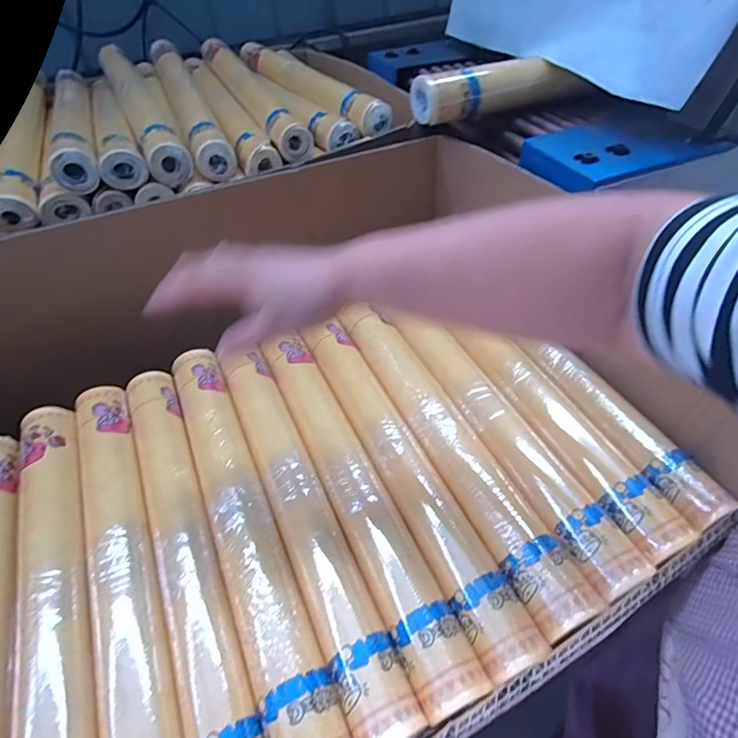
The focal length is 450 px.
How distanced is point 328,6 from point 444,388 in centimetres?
184.2

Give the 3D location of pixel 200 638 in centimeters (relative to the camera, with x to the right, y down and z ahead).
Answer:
(-15.1, 24.1, 40.2)

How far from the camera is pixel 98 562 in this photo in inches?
17.36

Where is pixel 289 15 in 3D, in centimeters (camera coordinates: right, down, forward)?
(-30.0, -132.8, 168.9)

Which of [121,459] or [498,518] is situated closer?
[498,518]

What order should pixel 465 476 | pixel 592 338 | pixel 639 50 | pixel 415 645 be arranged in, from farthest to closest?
pixel 639 50 > pixel 465 476 > pixel 415 645 > pixel 592 338

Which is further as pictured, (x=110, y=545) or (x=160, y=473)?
(x=160, y=473)

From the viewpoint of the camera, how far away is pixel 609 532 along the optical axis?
0.427 metres

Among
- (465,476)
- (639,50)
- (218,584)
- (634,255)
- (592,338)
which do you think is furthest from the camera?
(639,50)

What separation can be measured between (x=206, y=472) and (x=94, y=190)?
19.27 inches

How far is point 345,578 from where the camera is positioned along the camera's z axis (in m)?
0.426

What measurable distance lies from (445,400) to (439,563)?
0.197 m

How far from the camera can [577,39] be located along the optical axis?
0.628m

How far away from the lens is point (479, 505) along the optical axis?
0.468 meters

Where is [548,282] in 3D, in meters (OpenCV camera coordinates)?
(0.128, -0.062, 0.322)

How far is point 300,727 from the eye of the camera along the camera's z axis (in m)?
0.342

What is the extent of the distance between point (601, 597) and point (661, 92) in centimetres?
56.9

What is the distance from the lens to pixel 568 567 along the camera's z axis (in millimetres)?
415

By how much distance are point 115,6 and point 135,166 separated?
1.179 meters

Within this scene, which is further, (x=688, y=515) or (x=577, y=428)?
(x=577, y=428)

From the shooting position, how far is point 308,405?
1.884 ft

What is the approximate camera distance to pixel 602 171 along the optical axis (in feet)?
1.730

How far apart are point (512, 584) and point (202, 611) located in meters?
0.288
